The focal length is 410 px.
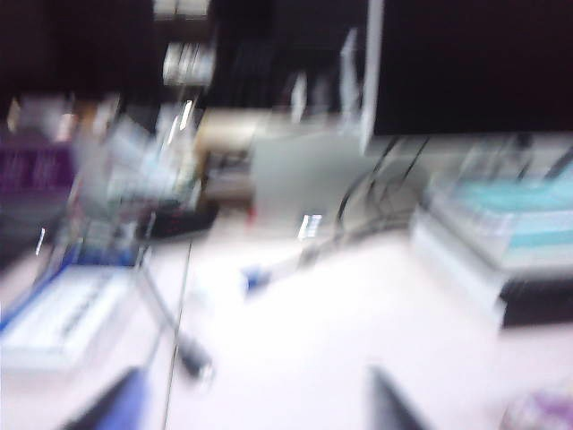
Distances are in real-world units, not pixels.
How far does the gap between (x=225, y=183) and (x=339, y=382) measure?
394 mm

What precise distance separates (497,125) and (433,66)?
0.106 m

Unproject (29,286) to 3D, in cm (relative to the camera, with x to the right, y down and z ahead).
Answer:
(-32.7, 8.7, 50.5)

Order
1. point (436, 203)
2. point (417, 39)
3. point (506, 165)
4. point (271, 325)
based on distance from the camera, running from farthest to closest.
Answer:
point (506, 165)
point (436, 203)
point (271, 325)
point (417, 39)

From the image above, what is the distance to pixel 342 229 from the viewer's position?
2.107 feet

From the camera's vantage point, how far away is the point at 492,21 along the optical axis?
0.401 meters

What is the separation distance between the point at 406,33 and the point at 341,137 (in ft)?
0.693

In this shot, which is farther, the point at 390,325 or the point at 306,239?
the point at 306,239

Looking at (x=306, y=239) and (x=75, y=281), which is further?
(x=306, y=239)

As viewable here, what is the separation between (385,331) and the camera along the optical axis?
437mm

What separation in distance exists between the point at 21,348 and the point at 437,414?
0.363m

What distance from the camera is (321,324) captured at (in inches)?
17.61

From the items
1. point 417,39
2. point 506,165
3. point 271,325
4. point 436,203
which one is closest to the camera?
point 417,39

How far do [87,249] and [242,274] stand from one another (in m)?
0.213

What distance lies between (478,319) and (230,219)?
1.384 ft

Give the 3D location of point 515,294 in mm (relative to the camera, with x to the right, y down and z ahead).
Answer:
(228, 81, 422)

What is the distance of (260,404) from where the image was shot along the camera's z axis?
34.2 cm

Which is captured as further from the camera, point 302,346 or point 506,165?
point 506,165

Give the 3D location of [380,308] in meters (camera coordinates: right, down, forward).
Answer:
(0.101, 0.109, 0.477)

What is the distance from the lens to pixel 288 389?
14.09 inches

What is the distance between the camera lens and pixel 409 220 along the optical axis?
0.642 meters

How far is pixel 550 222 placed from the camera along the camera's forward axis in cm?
46.9

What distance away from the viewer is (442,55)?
0.402 metres
